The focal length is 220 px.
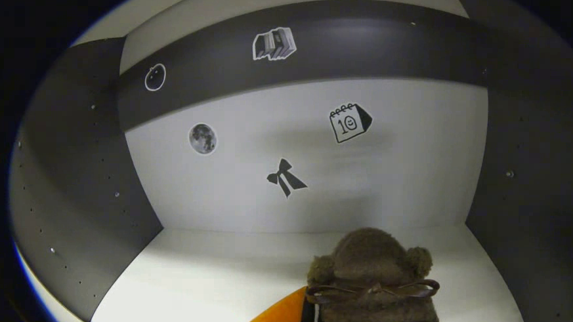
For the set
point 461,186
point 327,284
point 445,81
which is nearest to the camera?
point 327,284

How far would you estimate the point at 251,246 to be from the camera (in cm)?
25.4

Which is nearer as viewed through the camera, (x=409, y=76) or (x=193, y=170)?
(x=409, y=76)

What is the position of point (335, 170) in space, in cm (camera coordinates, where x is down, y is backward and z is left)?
(1.2, -22.6, -5.4)

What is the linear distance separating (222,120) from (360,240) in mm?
204

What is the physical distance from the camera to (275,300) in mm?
159

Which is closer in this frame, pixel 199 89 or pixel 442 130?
pixel 442 130

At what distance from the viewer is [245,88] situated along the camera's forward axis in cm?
21.9

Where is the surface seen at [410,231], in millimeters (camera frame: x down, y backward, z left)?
(99, -221, -158)

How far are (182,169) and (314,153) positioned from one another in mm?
184

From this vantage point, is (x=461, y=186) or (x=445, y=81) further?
(x=461, y=186)

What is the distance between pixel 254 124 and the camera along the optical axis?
230 millimetres

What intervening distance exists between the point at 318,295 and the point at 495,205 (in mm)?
213

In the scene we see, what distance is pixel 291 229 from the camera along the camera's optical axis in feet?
0.87

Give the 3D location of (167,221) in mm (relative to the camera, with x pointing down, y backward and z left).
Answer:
(112, -323, 221)

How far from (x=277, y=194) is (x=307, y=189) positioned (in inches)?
1.47

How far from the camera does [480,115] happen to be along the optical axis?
0.522 ft

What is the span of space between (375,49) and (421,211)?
0.732ft

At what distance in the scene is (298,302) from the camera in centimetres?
9.6

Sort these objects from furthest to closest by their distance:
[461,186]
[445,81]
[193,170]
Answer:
[193,170], [461,186], [445,81]

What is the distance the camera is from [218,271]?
21.0 cm

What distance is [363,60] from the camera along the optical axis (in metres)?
0.18

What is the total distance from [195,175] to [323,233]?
0.642 feet
